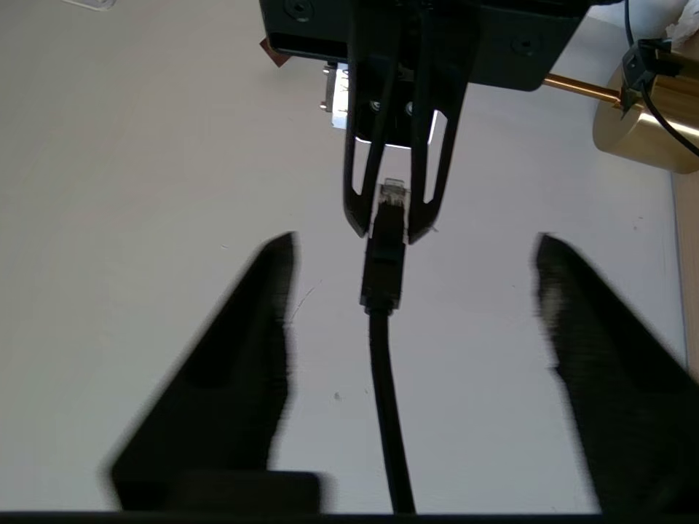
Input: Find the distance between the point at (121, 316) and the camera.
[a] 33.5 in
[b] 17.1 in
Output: [b] 17.1 in
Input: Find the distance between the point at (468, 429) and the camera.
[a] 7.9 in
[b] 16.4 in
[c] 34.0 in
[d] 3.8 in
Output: [b] 16.4 in
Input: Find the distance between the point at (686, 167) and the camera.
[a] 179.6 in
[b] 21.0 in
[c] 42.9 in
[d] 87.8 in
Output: [b] 21.0 in
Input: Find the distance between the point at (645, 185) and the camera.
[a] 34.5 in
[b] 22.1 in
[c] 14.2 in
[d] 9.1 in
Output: [b] 22.1 in
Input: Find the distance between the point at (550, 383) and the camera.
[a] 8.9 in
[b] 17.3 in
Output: [b] 17.3 in
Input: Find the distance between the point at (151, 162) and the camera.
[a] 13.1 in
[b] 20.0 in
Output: [b] 20.0 in
